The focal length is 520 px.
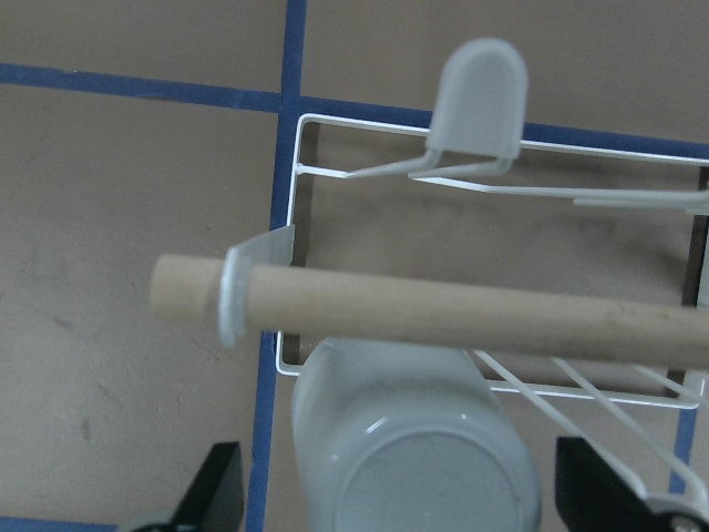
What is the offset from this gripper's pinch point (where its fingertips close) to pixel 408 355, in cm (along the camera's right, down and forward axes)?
(0.3, -3.3, -1.6)

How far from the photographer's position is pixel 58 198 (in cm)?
26.4

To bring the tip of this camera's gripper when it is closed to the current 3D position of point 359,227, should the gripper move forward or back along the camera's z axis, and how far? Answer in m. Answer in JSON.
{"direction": "forward", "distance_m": 0.111}

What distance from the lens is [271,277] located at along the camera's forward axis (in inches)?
3.89

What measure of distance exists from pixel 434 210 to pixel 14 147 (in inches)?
8.57

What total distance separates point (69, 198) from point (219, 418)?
0.456ft

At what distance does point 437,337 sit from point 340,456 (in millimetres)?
40

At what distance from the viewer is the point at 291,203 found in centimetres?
26.6

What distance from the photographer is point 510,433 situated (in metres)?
0.123

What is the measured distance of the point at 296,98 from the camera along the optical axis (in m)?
0.264

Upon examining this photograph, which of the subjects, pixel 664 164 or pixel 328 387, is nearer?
pixel 328 387

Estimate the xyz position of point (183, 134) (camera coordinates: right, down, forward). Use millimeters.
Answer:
(-89, -67, 264)

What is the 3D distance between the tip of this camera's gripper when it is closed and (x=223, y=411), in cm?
14.7

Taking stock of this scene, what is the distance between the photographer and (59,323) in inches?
10.64

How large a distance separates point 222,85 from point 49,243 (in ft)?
0.397

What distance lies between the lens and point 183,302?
0.098 m

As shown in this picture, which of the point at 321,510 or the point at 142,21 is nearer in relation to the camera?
the point at 321,510

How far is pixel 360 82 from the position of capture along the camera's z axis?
26.5 cm

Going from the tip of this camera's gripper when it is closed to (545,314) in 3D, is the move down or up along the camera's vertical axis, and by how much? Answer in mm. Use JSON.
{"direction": "up", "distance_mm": 48}

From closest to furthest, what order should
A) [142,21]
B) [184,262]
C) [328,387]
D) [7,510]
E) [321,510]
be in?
[184,262] < [321,510] < [328,387] < [142,21] < [7,510]

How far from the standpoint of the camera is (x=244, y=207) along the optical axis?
0.881ft

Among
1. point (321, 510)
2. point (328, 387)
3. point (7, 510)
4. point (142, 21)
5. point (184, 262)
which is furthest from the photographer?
point (7, 510)

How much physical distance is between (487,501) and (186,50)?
0.245 meters

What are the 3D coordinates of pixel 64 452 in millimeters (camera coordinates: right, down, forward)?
(-158, 101, 277)

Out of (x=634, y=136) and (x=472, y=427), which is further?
(x=634, y=136)

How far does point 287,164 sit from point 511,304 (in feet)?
0.616

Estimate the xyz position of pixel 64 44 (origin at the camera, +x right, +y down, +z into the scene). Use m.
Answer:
(-0.147, -0.111, 0.257)
